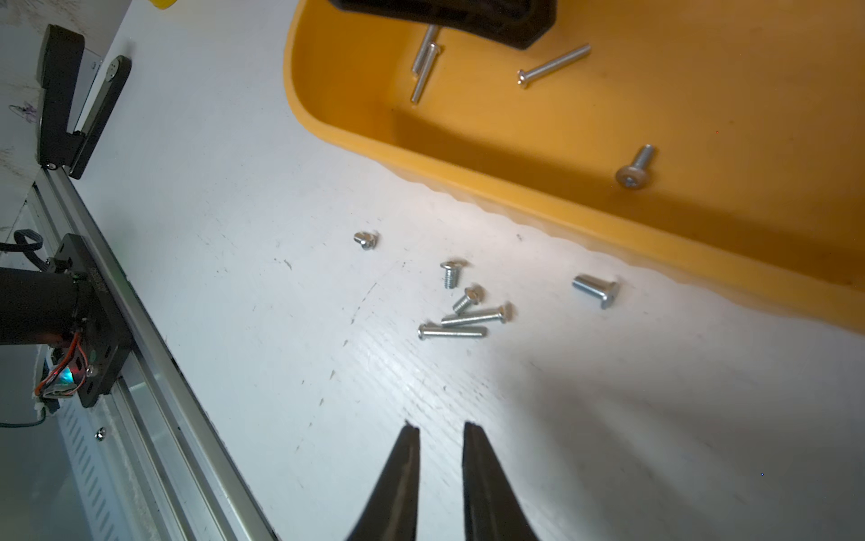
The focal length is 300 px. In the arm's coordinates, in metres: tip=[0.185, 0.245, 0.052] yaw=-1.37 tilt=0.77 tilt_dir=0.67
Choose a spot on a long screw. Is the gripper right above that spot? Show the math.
Long screw: pixel (524, 75)
Going straight down, the gripper lands at: (476, 409)
Gap right in the picture: about 0.030 m
Gap up in the picture: about 0.146 m
Picture right, in the arm's axes = (cos(yaw), sin(yaw)) = (cos(-1.37), sin(-1.37)) = (0.199, -0.980)
Picture up, in the arm's axes = (-sin(yaw), cos(yaw)) = (0.980, 0.199)
Move = gap right * picture right + gap up * picture up = 0.030 * (0.199, -0.980) + 0.146 * (0.980, 0.199) = (0.149, 0.000) m
Target = tip + move = (0.185, 0.245) + (0.149, 0.000) = (0.334, 0.245) m
Distance to move = sqrt(0.149^2 + 0.000^2) = 0.149 m
Lined up (within 0.02 m)? 0.149 >= 0.02, so no
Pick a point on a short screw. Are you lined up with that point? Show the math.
Short screw: pixel (632, 175)
Going straight down, the gripper lands at: (476, 409)
Gap right in the picture: about 0.068 m
Gap up in the picture: about 0.089 m
Picture right, in the arm's axes = (cos(yaw), sin(yaw)) = (cos(-1.37), sin(-1.37)) = (0.199, -0.980)
Picture up, in the arm's axes = (-sin(yaw), cos(yaw)) = (0.980, 0.199)
Move = gap right * picture right + gap up * picture up = 0.068 * (0.199, -0.980) + 0.089 * (0.980, 0.199) = (0.101, -0.049) m
Target = tip + move = (0.185, 0.245) + (0.101, -0.049) = (0.286, 0.196) m
Distance to move = sqrt(0.101^2 + (-0.049)^2) = 0.112 m
Lined up (within 0.02 m)? 0.112 >= 0.02, so no
